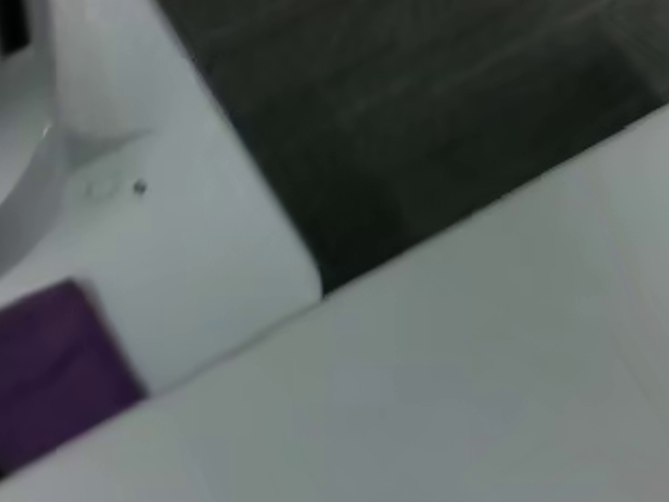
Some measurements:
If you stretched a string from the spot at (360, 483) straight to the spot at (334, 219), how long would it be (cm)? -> approximately 82.6 cm
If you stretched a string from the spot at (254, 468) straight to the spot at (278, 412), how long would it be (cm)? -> approximately 1.1 cm
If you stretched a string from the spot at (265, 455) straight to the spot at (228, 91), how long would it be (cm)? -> approximately 87.4 cm
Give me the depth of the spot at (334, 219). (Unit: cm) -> approximately 106.0 cm
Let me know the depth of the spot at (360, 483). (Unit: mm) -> approximately 237 mm
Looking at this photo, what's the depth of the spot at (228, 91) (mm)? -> approximately 1090 mm
